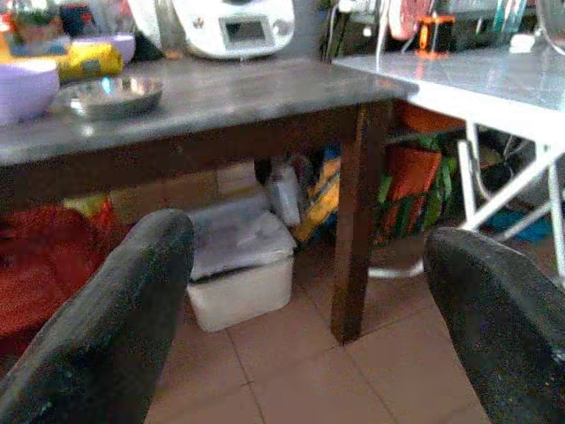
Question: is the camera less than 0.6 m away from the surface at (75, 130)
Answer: Yes.

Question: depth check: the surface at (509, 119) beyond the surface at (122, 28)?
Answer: No.

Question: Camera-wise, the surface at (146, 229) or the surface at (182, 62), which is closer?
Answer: Depth-wise, of the surface at (146, 229) and the surface at (182, 62), the nearer is the surface at (146, 229).

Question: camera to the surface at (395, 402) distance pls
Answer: The distance between the lens and the surface at (395, 402) is 0.877 m.

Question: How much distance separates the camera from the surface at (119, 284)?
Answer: The surface at (119, 284) lies at roughly 0.066 m from the camera.

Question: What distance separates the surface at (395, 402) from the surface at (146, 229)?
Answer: Between the surface at (395, 402) and the surface at (146, 229), the distance is 0.965 m.

